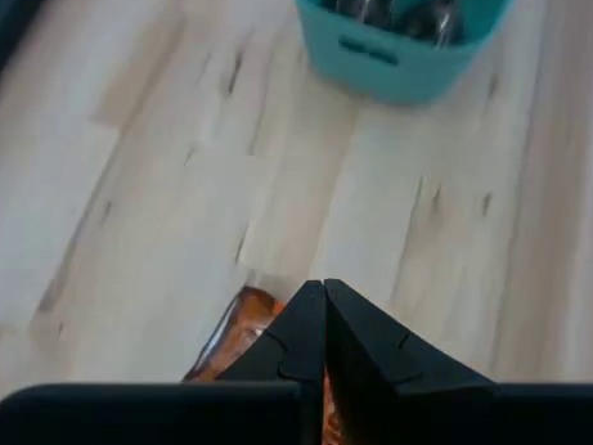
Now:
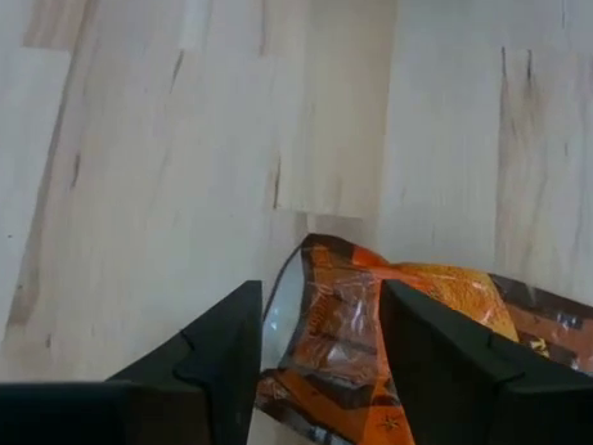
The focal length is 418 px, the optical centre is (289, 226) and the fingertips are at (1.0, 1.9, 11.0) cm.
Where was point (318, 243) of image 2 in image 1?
[252, 294]
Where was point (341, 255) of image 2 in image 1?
[264, 305]
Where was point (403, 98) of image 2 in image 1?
[342, 200]
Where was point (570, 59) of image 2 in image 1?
[468, 193]
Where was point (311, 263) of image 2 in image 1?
[242, 307]
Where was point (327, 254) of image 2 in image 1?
[257, 302]
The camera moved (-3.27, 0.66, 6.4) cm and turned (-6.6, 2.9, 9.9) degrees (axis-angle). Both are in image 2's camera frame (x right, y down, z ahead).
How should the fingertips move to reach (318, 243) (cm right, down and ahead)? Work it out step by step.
Same point in image 1: (252, 294)
Lens distortion: small
Without the rotation = (252, 294) rotated by (6.6, -2.9, -9.9) degrees = (239, 253)
Disparity in x = 239 - 318 = -79 px
Pixels from centre = 239 - 289 = -50 px
Depth = (focal length × move right - pixels from centre × move ahead) / disparity = (418 × (-3.27) - (-50) × 6.4) / (-79) = (-1366.86 - (-320)) / (-79) = -1046.86 / (-79) = 13.3 cm
Right of the camera = (x - centre x) × depth / focal length = (318 - 289) × 13.3 / 418 = 0.9 cm
Down from the camera = (y - centre y) × depth / focal length = (243 - 226) × 13.3 / 418 = 0.5 cm
Offset = (right, down, depth) - fingertips = (0.9, 0.5, 13.3) - (1.0, 1.9, 11.0) = (-0.1, -1.4, 2.3) cm
If I closed now, would that point be between the fingertips? no
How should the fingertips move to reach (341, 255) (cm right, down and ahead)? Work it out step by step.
Same point in image 1: (264, 305)
Lens distortion: small
Without the rotation = (264, 305) rotated by (6.6, -2.9, -9.9) degrees = (253, 261)
Disparity in x = 253 - 341 = -88 px
Pixels from centre = 253 - 289 = -36 px
Depth = (focal length × move right - pixels from centre × move ahead) / disparity = (418 × (-3.27) - (-36) × 6.4) / (-88) = (-1366.86 - (-230.4)) / (-88) = -1136.46 / (-88) = 12.9 cm
Right of the camera = (x - centre x) × depth / focal length = (341 - 289) × 12.9 / 418 = 1.6 cm
Down from the camera = (y - centre y) × depth / focal length = (255 - 226) × 12.9 / 418 = 0.9 cm
Offset = (right, down, depth) - fingertips = (1.6, 0.9, 12.9) - (1.0, 1.9, 11.0) = (0.6, -1.0, 1.9) cm
If I closed now, would that point be between the fingertips? no
